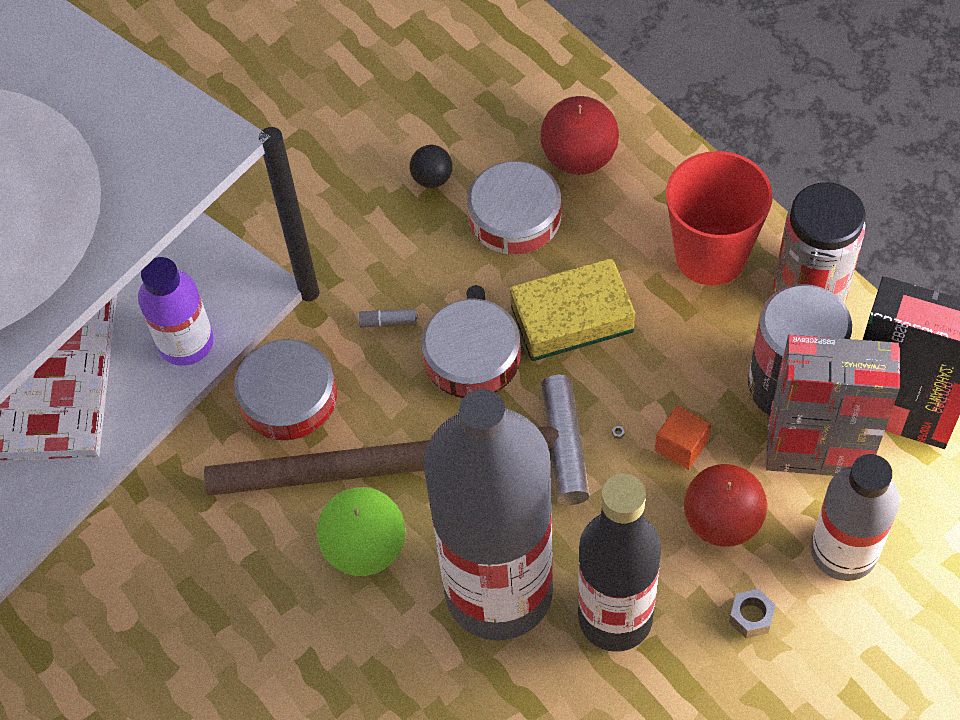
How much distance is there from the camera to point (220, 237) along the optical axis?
154.9 cm

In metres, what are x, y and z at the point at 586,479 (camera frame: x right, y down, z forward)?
(0.088, 0.099, 1.407)

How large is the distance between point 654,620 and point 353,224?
467 millimetres

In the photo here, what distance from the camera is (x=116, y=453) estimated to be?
144.3 centimetres

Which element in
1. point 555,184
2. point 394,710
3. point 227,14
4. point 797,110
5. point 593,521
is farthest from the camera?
point 797,110

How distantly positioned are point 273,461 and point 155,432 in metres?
0.112

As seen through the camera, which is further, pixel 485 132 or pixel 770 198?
pixel 485 132

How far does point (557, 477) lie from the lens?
1405mm

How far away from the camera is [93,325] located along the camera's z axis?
4.887 ft

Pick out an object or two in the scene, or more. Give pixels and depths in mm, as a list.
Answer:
- can [471, 347]: 1453 mm
- bottle [174, 313]: 1414 mm

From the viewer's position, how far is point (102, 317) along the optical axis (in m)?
1.493

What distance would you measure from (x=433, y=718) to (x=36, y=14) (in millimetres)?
658

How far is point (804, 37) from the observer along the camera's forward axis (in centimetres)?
251.5

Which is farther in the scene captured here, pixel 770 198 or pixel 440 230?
pixel 440 230

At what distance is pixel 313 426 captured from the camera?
56.95 inches

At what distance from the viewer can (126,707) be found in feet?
4.411

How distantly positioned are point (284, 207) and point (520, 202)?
0.236 m

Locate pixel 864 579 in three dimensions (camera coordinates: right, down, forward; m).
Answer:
(0.310, 0.177, 1.370)
